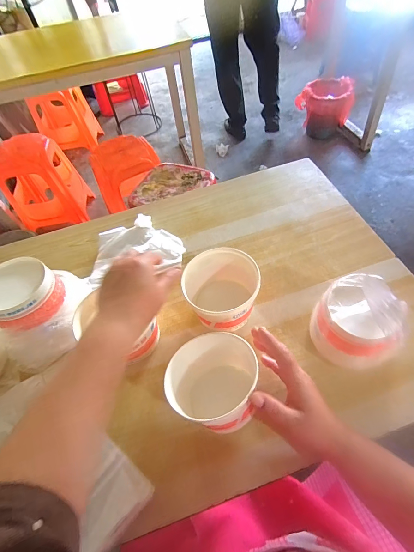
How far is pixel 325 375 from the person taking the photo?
16.30 inches

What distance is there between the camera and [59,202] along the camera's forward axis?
1630 mm

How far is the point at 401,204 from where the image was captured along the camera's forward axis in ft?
5.189

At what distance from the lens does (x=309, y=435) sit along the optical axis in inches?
12.18

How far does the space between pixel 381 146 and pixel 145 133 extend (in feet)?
5.661

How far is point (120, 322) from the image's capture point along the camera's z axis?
1.051 feet

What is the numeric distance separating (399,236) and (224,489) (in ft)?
5.042

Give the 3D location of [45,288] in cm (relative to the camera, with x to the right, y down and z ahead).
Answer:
(-22.6, 1.9, 43.0)

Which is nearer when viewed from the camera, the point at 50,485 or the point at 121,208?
the point at 50,485

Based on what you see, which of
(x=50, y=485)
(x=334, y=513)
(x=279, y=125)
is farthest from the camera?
(x=279, y=125)

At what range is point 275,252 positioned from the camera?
0.568 meters

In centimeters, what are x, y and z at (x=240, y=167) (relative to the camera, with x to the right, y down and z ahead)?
(22.2, -69.1, 196.2)

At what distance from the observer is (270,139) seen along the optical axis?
2.017 metres

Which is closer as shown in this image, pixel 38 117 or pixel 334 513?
pixel 334 513

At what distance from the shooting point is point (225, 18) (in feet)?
5.550

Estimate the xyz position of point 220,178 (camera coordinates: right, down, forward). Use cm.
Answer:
(9.3, -61.9, 196.3)

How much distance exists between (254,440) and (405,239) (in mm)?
1486

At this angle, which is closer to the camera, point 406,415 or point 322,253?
point 406,415

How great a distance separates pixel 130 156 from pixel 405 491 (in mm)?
1456

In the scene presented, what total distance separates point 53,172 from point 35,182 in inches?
14.57

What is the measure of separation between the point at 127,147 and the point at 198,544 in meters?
1.430

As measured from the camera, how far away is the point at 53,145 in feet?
5.189

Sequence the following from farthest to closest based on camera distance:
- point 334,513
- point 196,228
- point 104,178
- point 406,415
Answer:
point 104,178 → point 196,228 → point 334,513 → point 406,415
